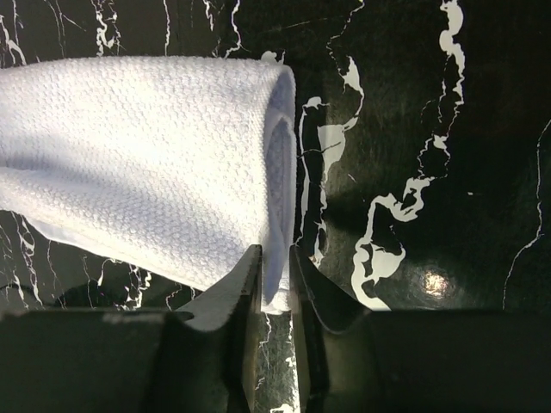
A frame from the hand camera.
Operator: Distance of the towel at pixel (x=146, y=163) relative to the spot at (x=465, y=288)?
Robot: Looks like 163 millimetres.
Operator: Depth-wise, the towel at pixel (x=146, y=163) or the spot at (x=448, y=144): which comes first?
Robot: Looks like the spot at (x=448, y=144).
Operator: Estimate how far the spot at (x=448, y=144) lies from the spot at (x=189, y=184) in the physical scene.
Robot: Close to 117 millimetres.
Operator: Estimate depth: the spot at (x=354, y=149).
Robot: Around 151 millimetres.
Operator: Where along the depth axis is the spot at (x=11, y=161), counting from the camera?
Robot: Close to 217 millimetres.
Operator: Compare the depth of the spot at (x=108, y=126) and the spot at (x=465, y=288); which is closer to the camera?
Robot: The spot at (x=465, y=288) is nearer the lens.
